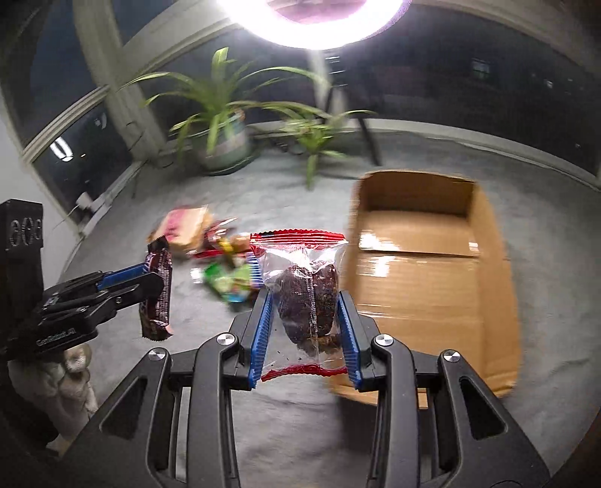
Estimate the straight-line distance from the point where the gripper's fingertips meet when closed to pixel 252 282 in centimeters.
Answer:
15.0

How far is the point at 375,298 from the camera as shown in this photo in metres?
0.240

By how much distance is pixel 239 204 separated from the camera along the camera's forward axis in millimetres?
403

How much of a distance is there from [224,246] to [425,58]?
52.8 cm

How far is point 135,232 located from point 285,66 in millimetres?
518

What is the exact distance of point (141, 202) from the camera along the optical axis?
520mm

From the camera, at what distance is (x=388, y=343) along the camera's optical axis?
0.074 metres

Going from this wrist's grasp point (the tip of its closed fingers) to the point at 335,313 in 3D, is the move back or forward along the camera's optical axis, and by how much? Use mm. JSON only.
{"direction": "back", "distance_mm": 26}

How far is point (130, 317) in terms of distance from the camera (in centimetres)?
29.1

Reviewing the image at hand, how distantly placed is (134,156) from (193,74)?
448 mm

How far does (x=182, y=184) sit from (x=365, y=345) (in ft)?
1.862

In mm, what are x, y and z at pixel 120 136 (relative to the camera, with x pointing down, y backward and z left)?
(-391, -622, 697)

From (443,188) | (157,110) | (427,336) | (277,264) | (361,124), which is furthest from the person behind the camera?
(157,110)

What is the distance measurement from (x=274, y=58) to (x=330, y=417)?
64.6 centimetres

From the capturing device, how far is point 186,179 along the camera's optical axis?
0.523m

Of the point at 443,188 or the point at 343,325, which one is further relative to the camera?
the point at 443,188

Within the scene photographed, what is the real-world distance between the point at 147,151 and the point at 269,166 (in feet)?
2.043

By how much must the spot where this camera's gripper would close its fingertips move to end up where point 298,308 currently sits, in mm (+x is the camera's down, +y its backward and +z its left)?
(-4, 27, 2)

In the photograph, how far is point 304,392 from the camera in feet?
0.638

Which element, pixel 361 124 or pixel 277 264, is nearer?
pixel 277 264

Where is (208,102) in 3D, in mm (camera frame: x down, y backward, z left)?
(-277, -388, 190)

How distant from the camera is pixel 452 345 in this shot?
0.182 meters

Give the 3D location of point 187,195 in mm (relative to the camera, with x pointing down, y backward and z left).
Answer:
(-96, -470, 256)

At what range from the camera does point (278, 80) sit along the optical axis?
45.7cm

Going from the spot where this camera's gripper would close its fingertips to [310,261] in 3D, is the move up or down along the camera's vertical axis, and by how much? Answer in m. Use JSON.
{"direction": "up", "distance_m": 0.025}

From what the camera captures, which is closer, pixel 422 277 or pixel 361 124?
pixel 422 277

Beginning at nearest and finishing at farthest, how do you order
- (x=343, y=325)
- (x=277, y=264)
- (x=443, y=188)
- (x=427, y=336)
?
(x=343, y=325)
(x=277, y=264)
(x=427, y=336)
(x=443, y=188)
